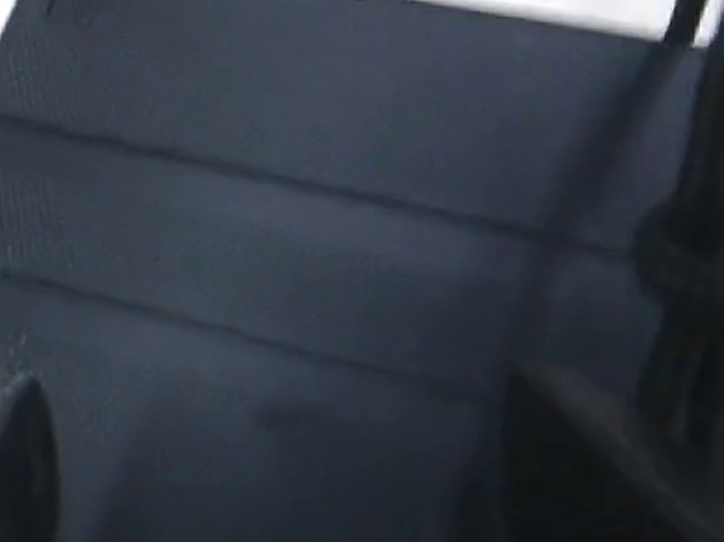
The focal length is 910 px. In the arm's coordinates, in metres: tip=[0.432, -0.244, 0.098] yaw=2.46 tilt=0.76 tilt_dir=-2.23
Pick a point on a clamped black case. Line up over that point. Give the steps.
Clamped black case: at (242, 205)
Spot straight below the gripper: (285, 519)
Gap right in the picture: about -0.009 m
Gap up in the picture: about 0.068 m
Picture right, in the arm's axes = (cos(yaw), sin(yaw)) = (cos(2.46), sin(2.46)) = (-0.777, 0.630)
Picture up, in the arm's axes = (-sin(yaw), cos(yaw)) = (-0.630, -0.777)
Move = gap right * picture right + gap up * picture up = -0.009 * (-0.777, 0.630) + 0.068 * (-0.630, -0.777) = (-0.036, -0.059) m
Goal = tip + move = (0.432, -0.244) + (-0.036, -0.059) = (0.396, -0.303) m
Length of the move = sqrt((-0.036)^2 + (-0.059)^2) = 0.069 m
Lined up before moving (within 0.02 m)? 0.069 >= 0.02, so no
